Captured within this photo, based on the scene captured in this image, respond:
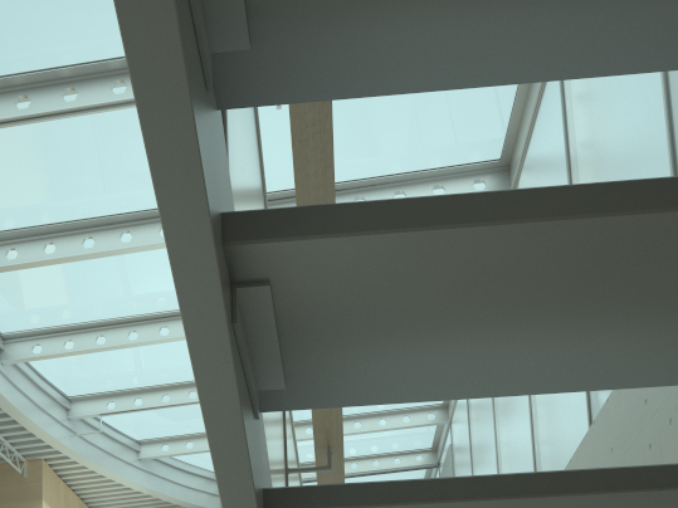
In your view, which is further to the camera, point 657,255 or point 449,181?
point 449,181

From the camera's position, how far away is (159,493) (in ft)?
44.3

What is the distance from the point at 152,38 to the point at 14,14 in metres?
6.11

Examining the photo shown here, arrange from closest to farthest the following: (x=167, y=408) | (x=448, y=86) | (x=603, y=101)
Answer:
(x=448, y=86) → (x=603, y=101) → (x=167, y=408)

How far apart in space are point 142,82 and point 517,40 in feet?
1.37

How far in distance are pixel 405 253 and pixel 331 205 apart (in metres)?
0.10

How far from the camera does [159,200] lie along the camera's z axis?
1113 millimetres

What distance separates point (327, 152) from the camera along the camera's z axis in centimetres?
226

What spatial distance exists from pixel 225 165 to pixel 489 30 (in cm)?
33

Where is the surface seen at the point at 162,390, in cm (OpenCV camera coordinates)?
(-190, 137, 1183)

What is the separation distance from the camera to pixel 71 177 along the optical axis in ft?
26.9

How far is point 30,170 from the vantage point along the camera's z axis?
8.06 metres

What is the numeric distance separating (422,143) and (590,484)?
7017 millimetres

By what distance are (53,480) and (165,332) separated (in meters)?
2.92

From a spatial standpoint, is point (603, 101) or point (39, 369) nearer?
point (603, 101)

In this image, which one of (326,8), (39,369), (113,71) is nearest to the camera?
(326,8)

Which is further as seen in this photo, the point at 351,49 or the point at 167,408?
the point at 167,408

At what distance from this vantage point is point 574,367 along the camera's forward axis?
158 centimetres

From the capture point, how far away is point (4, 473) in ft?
38.9

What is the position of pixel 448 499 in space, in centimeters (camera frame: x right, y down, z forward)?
(17, 34, 158)

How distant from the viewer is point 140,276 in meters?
9.61

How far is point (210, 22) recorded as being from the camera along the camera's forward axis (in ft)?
3.88

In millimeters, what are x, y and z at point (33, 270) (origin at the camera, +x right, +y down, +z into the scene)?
(-2520, 108, 9265)
